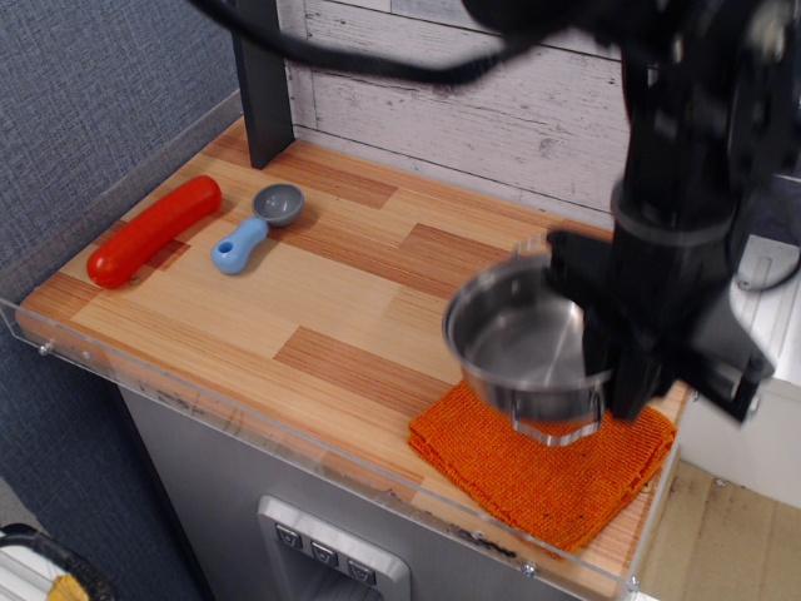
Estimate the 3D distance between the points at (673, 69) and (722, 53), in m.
0.016
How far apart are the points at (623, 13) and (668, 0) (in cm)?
1.8
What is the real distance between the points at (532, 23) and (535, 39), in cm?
0.6
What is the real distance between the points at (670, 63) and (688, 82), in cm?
0.7
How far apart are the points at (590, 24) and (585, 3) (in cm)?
2.4
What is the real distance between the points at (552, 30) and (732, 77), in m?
0.069
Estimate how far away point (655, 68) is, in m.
0.180
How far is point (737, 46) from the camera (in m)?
0.191
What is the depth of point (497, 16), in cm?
16.7
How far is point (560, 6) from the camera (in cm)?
15.5
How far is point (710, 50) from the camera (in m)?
0.187
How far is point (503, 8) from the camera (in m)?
0.153
